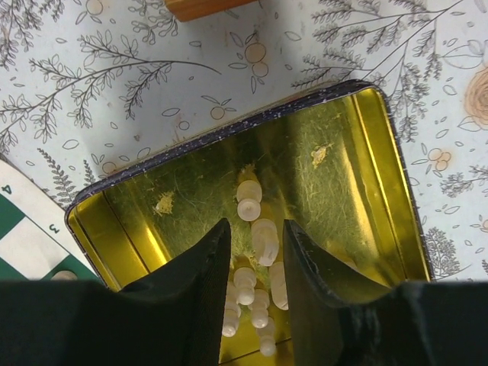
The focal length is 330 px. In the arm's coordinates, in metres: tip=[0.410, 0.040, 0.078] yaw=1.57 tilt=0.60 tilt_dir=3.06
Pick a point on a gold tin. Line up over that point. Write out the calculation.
Gold tin: pixel (316, 146)
Spot straight below the gripper: (254, 200)
Offset right in the image: about 0.041 m
Offset up in the image: about 0.026 m
Image right, in the arm's axes = (cos(yaw), sin(yaw)) = (cos(1.57), sin(1.57)) = (0.001, 1.000)
Image up, in the arm's axes = (-sin(yaw), cos(yaw)) = (-1.000, 0.001)
Move = offset right * image right + offset up * image up = 0.041 * (0.001, 1.000) + 0.026 * (-1.000, 0.001) = (-0.026, 0.041) m
New position = tip + move = (0.410, 0.040) + (-0.026, 0.041) = (0.384, 0.081) m
Distance to move = sqrt((-0.026)^2 + 0.041^2) = 0.049 m
Lined up before the move (within 0.02 m)? 0.049 >= 0.02, so no
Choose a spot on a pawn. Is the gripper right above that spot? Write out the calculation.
Pawn: pixel (259, 305)
Spot straight below the gripper: (254, 200)
Offset right in the image: about 0.003 m
Offset up in the image: about -0.079 m
Image right, in the arm's axes = (cos(yaw), sin(yaw)) = (cos(1.57), sin(1.57)) = (0.001, 1.000)
Image up, in the arm's axes = (-sin(yaw), cos(yaw)) = (-1.000, 0.001)
Move = offset right * image right + offset up * image up = 0.003 * (0.001, 1.000) + (-0.079) * (-1.000, 0.001) = (0.079, 0.003) m
New position = tip + move = (0.410, 0.040) + (0.079, 0.003) = (0.489, 0.043) m
Distance to move = sqrt(0.079^2 + 0.003^2) = 0.079 m
Lined up (within 0.02 m)? 0.079 >= 0.02, so no
